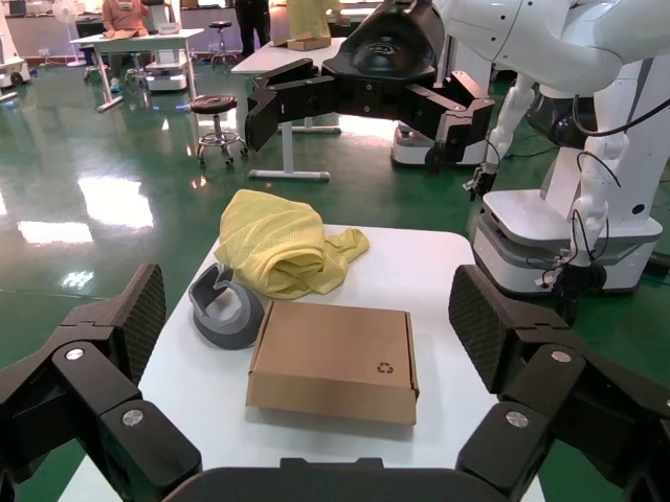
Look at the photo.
Say which is nearer to the lens: the yellow cloth or the paler tan box.
Answer: The paler tan box.
how wide would u say the paler tan box is
I need it in cm.
Answer: 23 centimeters.
What distance is there between the yellow cloth located at (288, 245) and the paler tan box located at (334, 356)? I need it in cm.
Answer: 31 centimeters.
